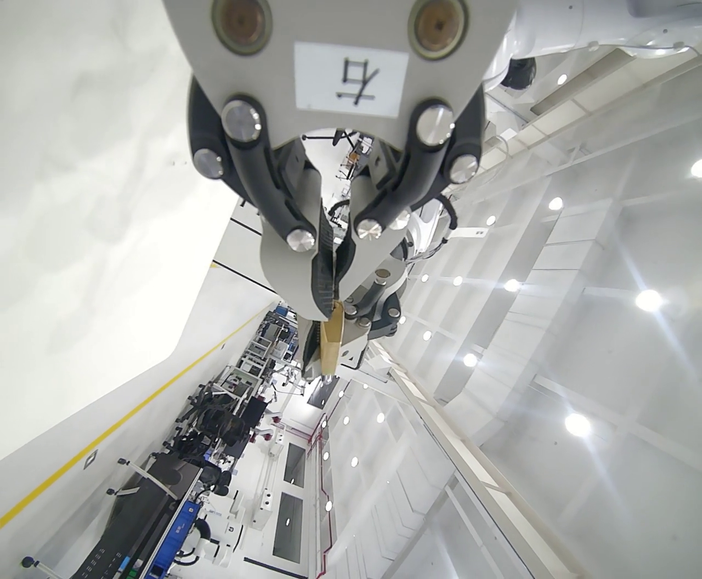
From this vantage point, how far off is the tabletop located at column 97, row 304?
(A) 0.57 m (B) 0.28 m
B
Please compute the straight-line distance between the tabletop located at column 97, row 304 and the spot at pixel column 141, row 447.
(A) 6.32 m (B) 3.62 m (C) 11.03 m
B
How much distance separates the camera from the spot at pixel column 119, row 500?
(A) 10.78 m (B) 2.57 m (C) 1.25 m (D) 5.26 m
B
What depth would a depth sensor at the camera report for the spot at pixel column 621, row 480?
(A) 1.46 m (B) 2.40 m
B
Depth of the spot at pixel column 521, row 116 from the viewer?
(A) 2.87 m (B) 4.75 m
B
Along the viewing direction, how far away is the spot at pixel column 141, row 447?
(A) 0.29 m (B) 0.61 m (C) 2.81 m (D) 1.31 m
C
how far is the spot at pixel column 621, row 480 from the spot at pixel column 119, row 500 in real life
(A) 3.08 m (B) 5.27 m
B
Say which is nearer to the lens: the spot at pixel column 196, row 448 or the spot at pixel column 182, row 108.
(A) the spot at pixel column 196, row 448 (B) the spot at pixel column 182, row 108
B
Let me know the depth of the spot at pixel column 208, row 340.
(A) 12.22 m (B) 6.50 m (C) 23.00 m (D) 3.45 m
D
